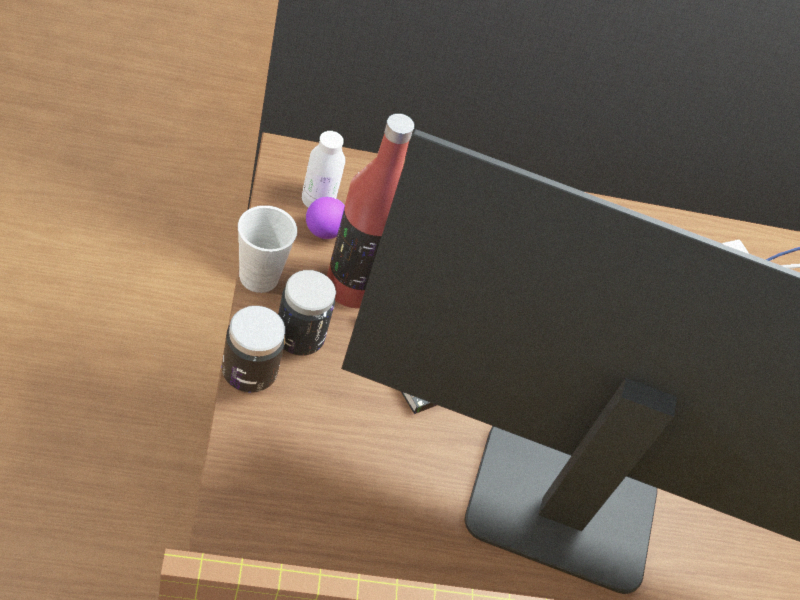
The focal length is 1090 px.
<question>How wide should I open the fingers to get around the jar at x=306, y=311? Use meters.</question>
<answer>0.06</answer>
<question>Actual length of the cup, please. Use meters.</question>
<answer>0.11</answer>
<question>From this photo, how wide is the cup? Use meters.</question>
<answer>0.06</answer>
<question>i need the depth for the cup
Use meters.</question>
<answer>1.40</answer>
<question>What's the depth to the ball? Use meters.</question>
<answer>1.44</answer>
